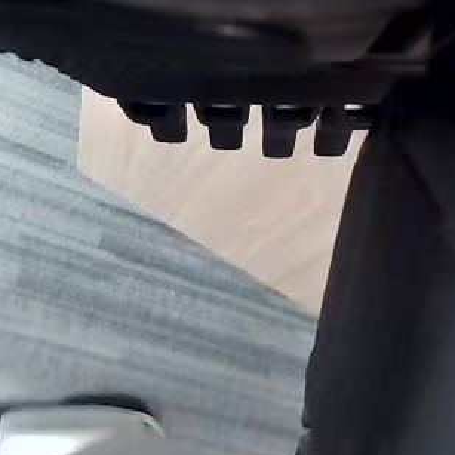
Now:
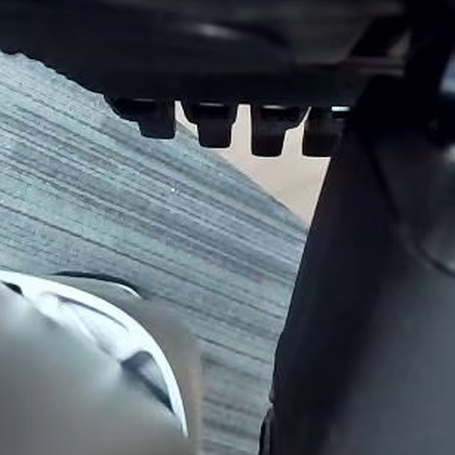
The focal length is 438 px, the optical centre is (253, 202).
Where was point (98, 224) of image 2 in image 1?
[104, 338]
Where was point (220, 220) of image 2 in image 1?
[221, 316]
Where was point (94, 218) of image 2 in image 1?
[99, 333]
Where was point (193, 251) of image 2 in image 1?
[199, 353]
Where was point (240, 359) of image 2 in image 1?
out of view
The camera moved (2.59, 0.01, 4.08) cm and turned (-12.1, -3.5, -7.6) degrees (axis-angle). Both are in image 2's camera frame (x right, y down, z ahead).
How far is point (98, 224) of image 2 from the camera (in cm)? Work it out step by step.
Match in image 1: (104, 338)
Lens distortion: small
Without the rotation = (104, 338) rotated by (12.1, 3.5, 7.6) degrees = (128, 222)
Parallax in x = 128 − 98 = 30 px
Pixels from centre = 128 − 253 = -125 px
Depth = (focal length × move right − pixels from centre × move ahead) / parallax = (438 × 2.59 − (-125) × 4.08) / 30 = (1134.42 − (-510)) / 30 = 1644.42 / 30 = 54.8 cm
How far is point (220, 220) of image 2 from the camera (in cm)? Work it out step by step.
Match in image 1: (221, 316)
Lens distortion: small
Without the rotation = (221, 316) rotated by (12.1, 3.5, 7.6) degrees = (240, 218)
Parallax in x = 240 − 220 = 20 px
Pixels from centre = 240 − 253 = -13 px
Depth = (focal length × move right − pixels from centre × move ahead) / parallax = (438 × 2.59 − (-13) × 4.08) / 20 = (1134.42 − (-53.04)) / 20 = 1187.46 / 20 = 59.4 cm
